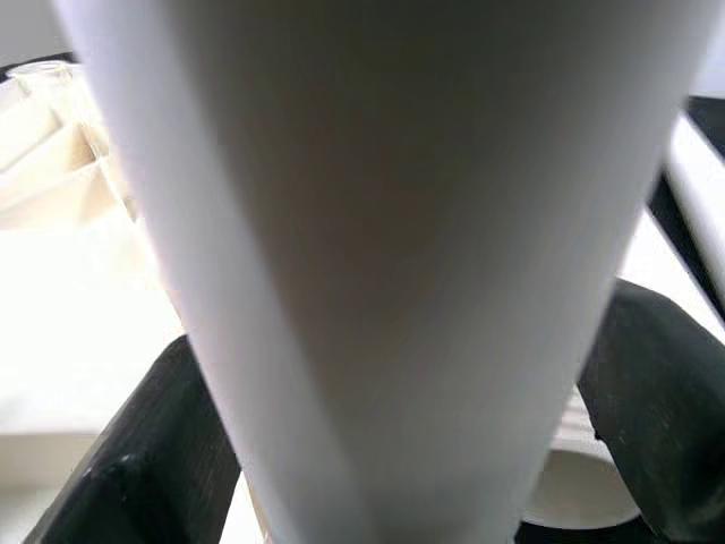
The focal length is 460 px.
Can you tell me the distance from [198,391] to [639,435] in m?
0.064

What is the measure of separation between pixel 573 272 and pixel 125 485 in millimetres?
59

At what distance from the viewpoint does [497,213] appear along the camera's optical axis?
0.044 m

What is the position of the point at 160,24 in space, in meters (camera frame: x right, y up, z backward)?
(-0.018, 0.022, -0.041)

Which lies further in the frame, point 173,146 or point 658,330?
point 658,330

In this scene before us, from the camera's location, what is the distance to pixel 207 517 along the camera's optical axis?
64mm

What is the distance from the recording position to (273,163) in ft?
0.137

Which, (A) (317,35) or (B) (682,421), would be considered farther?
(B) (682,421)

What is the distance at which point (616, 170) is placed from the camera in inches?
2.10

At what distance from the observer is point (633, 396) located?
6.6 centimetres

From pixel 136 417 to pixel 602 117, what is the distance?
66 millimetres

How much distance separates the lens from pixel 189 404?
6.4 cm

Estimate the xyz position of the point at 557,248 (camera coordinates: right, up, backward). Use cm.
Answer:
(2.1, 0.2, -5.0)

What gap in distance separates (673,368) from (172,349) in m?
0.073

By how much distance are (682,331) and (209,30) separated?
0.070 m

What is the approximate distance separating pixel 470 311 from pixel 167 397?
43 mm

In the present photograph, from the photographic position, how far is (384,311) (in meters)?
0.048

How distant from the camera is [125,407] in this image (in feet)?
0.208

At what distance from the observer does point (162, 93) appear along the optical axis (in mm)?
43

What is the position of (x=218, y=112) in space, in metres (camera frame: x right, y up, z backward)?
(-0.013, 0.014, -0.041)
